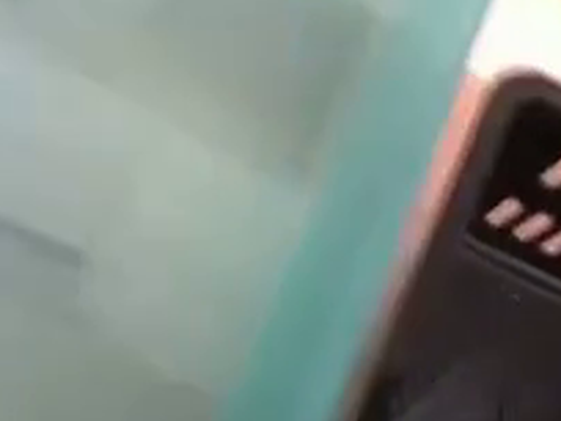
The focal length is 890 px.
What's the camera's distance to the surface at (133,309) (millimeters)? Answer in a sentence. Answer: As far as I can tell, the surface at (133,309) is 179 mm from the camera.
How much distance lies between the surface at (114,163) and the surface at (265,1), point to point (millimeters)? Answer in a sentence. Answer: The 3D distance between the surface at (114,163) and the surface at (265,1) comes to 46 mm.
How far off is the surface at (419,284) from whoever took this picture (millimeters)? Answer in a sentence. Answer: From the viewpoint of this photo, the surface at (419,284) is 128 mm away.
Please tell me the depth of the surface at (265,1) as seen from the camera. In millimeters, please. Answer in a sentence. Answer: As far as I can tell, the surface at (265,1) is 194 mm from the camera.
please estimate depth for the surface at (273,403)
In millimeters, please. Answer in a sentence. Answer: The camera sees the surface at (273,403) at a depth of 174 mm.
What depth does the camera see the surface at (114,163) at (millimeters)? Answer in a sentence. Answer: The range from the camera to the surface at (114,163) is 183 mm.
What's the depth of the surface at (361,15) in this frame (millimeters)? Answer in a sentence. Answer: The picture puts the surface at (361,15) at a depth of 196 mm.
